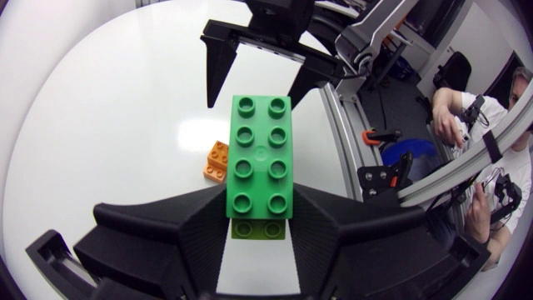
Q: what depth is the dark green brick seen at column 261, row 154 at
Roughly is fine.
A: 9 centimetres.
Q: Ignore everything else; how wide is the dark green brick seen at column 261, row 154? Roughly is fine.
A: 3 centimetres.
